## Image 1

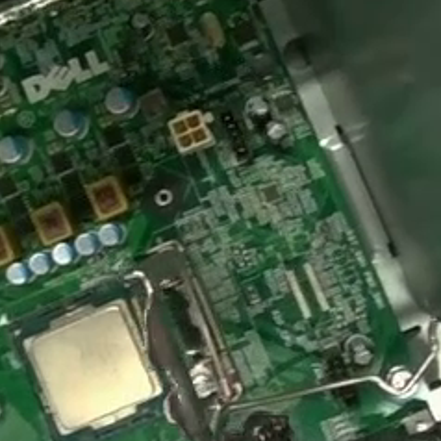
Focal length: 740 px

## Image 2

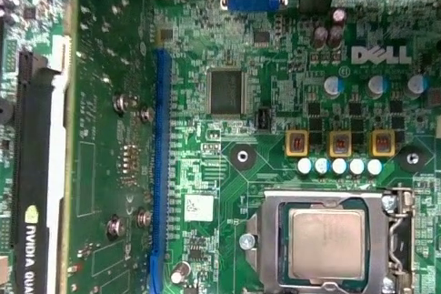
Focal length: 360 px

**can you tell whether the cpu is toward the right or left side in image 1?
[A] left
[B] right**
A

